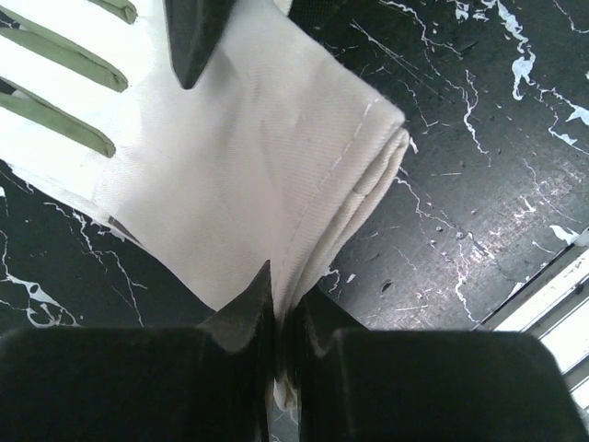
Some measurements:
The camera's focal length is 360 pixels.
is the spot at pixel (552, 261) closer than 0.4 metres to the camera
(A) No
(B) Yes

B

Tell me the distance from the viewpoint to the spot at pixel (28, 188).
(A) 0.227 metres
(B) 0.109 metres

A

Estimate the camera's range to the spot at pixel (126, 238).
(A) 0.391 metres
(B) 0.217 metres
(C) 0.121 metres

B

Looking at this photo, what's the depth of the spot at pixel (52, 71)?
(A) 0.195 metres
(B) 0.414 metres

A

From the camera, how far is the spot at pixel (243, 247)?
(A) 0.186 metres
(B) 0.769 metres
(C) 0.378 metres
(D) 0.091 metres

A

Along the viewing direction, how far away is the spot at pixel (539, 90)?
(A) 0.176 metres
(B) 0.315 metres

A

